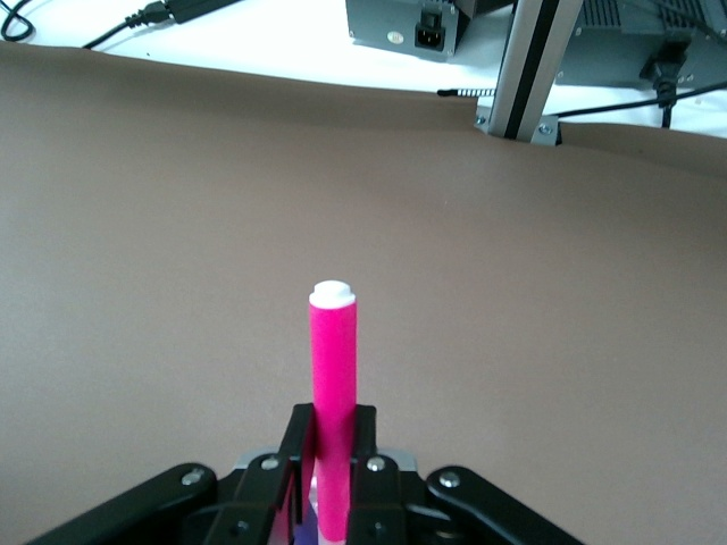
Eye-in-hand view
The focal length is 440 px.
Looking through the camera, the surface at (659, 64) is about 16 in away.
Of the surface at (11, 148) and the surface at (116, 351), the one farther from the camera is the surface at (11, 148).
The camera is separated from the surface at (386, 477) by 4 in.
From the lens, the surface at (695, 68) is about 16 in away.
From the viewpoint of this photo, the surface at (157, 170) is 16 in away.
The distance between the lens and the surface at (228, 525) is 4 in.
